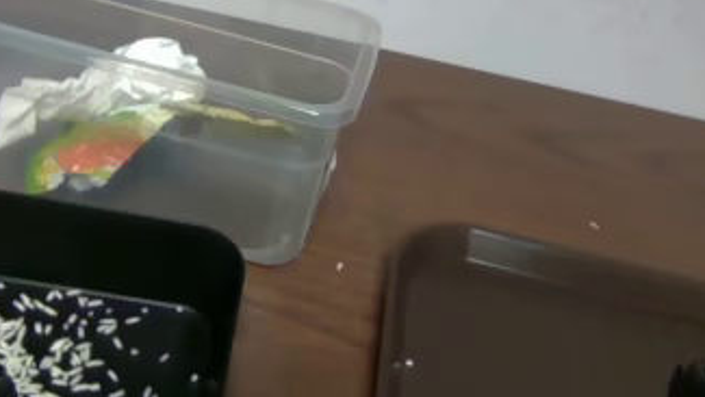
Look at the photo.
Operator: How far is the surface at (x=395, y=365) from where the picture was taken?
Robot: 32.1cm
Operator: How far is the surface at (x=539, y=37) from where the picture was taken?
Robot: 60.1cm
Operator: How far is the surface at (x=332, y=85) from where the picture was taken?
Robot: 40.1cm
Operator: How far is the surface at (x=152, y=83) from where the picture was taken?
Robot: 30.1cm
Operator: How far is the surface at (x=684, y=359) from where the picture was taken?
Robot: 37.1cm
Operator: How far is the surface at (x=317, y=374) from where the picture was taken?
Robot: 31.1cm
